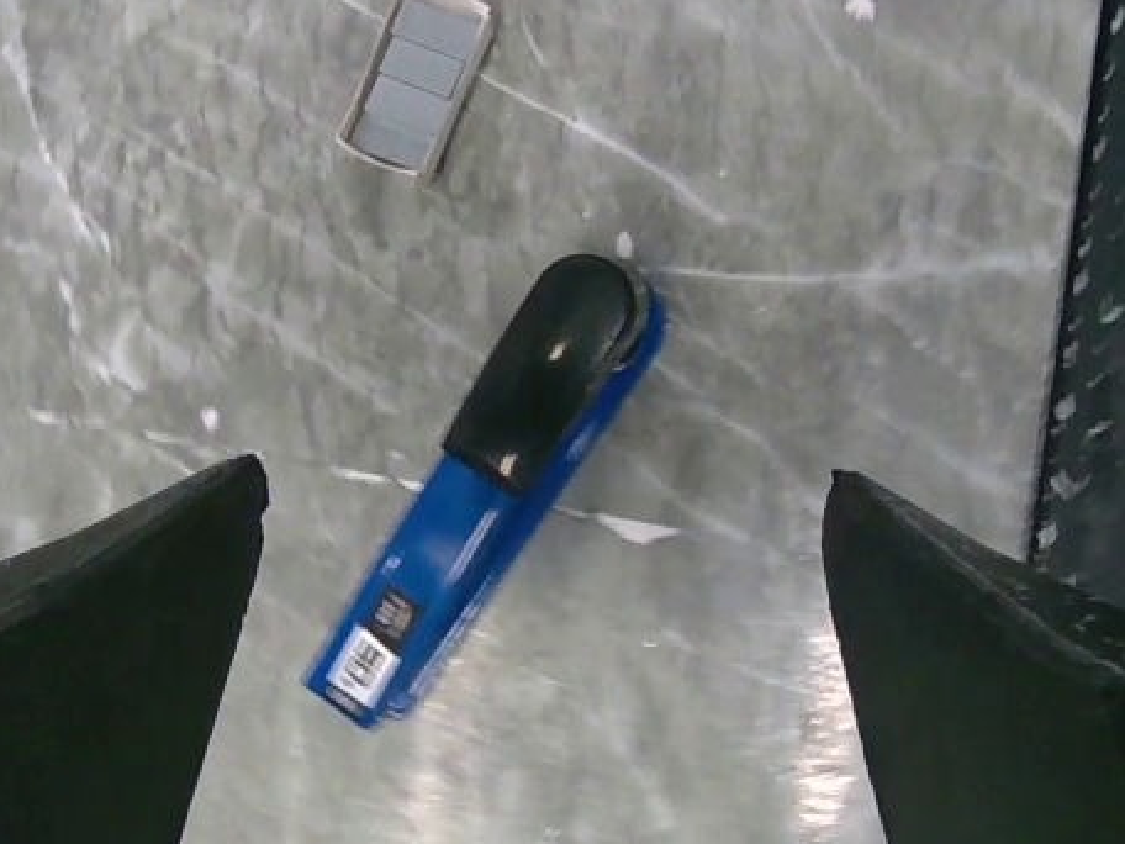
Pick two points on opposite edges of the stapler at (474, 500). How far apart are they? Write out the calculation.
True size ≈ 14.3 cm
Edges: (337, 707), (630, 268)
Size in pixels = √((630 − 337)² + (707 − 268)²) = 528 px
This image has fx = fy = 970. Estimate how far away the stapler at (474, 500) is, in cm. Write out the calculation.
Depth = focal length × true size ÷ size in pixels = 970 × 14.3 ÷ 528 = 26.3 cm
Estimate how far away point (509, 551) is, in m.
0.28
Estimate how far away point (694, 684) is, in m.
0.29
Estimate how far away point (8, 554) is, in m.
0.31
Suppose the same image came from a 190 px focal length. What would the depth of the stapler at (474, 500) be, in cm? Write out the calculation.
Depth = focal length × true size ÷ size in pixels = 190 × 14.3 ÷ 528 = 5.1 cm
